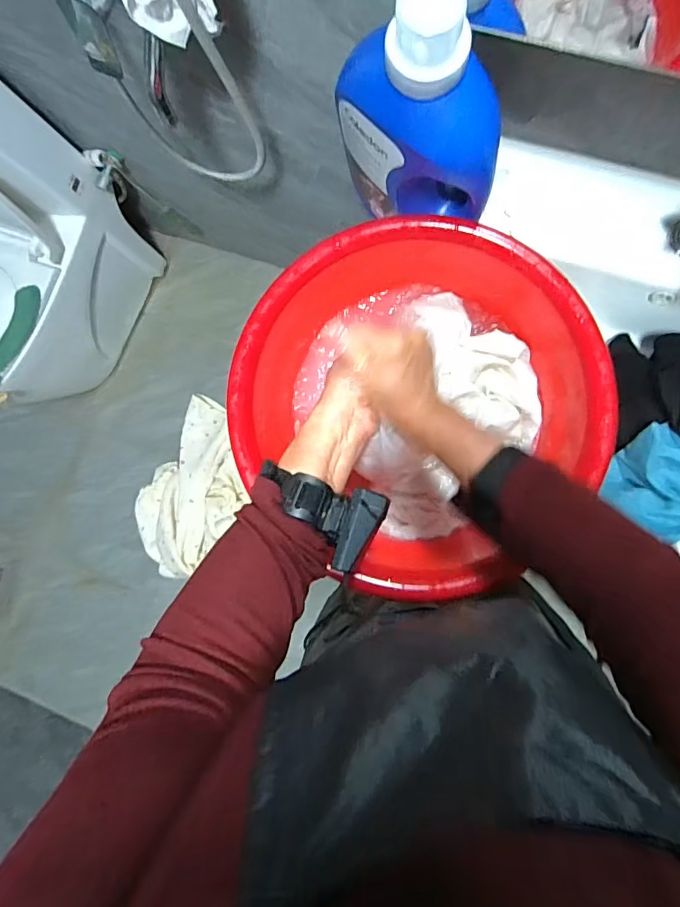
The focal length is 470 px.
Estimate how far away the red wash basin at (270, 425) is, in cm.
51.7
